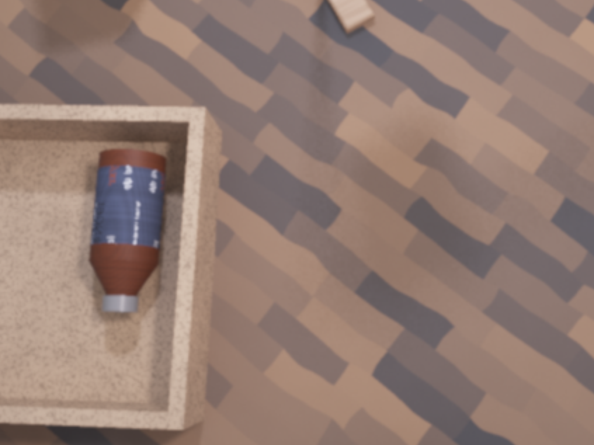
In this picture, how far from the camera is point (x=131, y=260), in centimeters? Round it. 63
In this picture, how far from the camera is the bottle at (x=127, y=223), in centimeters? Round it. 63
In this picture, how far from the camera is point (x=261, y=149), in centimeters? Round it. 70
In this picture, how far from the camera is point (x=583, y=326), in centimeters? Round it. 65
